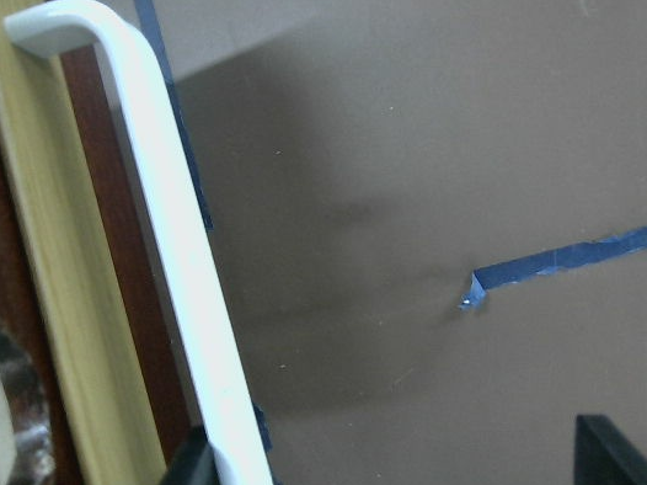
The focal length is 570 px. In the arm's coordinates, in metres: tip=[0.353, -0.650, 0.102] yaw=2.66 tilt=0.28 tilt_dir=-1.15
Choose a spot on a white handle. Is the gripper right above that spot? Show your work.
White handle: at (54, 27)
Spot straight below the gripper: (431, 363)
Error right in the image ≈ -0.084 m
Error up in the image ≈ 0.113 m
Image right, in the arm's axes = (cos(yaw), sin(yaw)) = (cos(2.66), sin(2.66)) = (-0.886, 0.463)
Image up, in the arm's axes = (-sin(yaw), cos(yaw)) = (-0.463, -0.886)
Move = error right × image right + error up × image up = -0.084 × (-0.886, 0.463) + 0.113 × (-0.463, -0.886) = (0.022, -0.139) m
Target = tip + move = (0.353, -0.650) + (0.022, -0.139) = (0.375, -0.789) m
Distance to move = √(0.022² + (-0.139)²) = 0.141 m
Lined up (within 0.02 m)? 0.141 ≥ 0.02, so no
